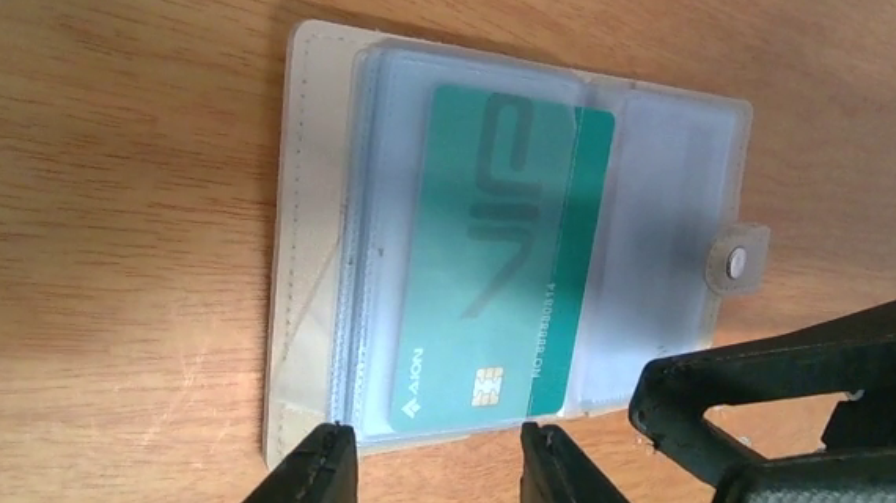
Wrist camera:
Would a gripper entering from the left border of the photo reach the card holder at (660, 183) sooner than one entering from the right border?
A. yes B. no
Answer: B
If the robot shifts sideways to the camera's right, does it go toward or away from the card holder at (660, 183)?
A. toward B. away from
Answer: A
